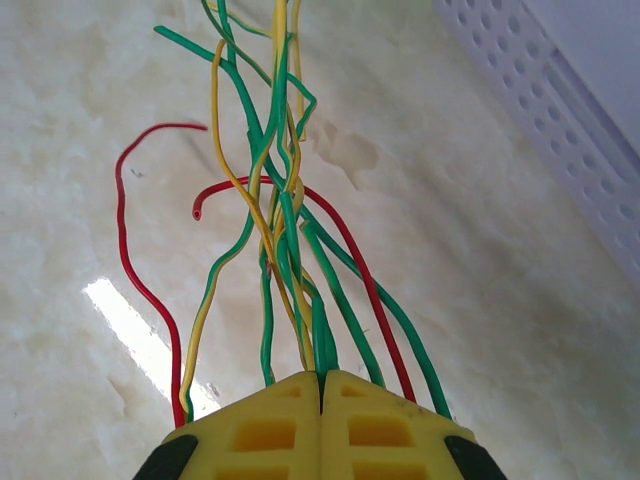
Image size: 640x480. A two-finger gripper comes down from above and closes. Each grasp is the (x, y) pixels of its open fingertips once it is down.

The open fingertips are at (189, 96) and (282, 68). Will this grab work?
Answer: Yes

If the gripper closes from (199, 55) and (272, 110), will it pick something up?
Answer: No

